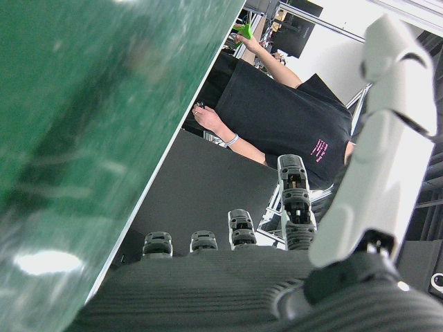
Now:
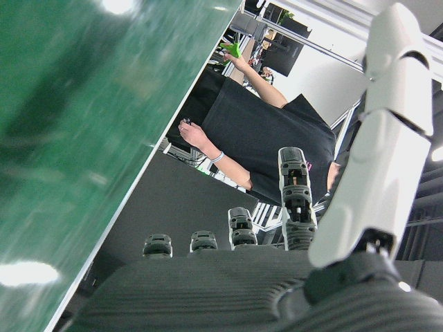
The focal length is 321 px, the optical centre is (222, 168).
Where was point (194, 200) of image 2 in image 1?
[217, 176]
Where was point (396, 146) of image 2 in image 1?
moved
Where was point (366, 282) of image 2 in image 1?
on the gripper
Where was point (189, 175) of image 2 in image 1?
[211, 152]
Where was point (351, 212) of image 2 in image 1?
on the gripper
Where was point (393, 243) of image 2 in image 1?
on the gripper
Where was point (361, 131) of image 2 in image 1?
on the gripper
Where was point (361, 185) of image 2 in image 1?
on the gripper
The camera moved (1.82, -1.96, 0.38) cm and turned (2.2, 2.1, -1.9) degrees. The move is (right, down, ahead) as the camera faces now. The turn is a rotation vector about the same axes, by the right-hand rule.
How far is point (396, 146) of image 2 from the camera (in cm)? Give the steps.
Match in image 1: it moved, so can't triangulate
Depth by eye ≈ 7.2 cm
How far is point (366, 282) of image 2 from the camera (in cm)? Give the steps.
Match in image 1: it moves with the camera, so can't triangulate
Depth by eye ≈ 6.2 cm
